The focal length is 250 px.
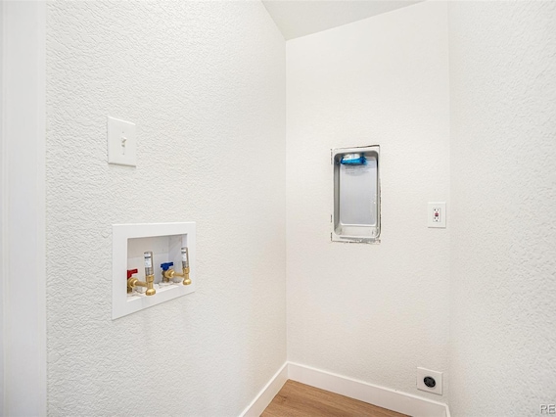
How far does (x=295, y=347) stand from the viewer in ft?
5.44

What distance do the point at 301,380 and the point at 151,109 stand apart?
1713 millimetres

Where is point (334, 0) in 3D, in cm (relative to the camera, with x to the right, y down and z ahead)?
(31, -112, 136)

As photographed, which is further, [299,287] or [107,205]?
[299,287]

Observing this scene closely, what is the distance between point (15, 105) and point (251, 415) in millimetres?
1523

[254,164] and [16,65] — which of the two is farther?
[254,164]

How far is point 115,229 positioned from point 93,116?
297mm

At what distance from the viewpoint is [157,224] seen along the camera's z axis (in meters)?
0.83

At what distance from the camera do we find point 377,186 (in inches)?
57.6

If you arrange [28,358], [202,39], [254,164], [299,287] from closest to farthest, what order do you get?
1. [28,358]
2. [202,39]
3. [254,164]
4. [299,287]

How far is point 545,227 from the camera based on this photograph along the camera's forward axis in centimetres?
40

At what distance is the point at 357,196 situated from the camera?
1.54 metres

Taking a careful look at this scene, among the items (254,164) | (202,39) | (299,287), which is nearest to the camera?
(202,39)

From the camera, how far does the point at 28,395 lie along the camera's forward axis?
59 centimetres

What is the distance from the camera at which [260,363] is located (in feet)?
4.63

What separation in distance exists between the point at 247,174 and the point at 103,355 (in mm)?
886

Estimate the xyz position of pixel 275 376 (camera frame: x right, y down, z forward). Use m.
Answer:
(-0.01, 1.01, 1.53)

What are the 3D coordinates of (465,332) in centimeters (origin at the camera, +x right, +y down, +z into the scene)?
(71, 46, 92)

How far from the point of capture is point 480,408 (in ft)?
2.35

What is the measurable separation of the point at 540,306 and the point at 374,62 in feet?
4.82

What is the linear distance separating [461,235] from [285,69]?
4.73ft

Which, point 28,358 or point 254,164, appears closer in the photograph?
point 28,358

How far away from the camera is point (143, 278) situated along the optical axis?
84cm
